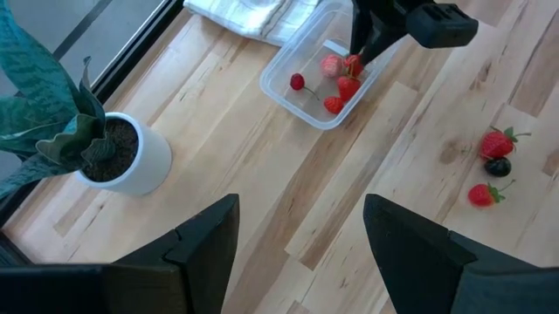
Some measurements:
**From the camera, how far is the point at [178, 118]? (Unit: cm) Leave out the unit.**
42.7

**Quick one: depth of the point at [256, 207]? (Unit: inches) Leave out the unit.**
14.9

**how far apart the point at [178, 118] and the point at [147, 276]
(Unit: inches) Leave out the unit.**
16.3

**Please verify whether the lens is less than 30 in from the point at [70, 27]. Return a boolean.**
False

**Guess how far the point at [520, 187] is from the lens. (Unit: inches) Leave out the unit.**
13.6

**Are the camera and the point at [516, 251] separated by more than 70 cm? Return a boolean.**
False

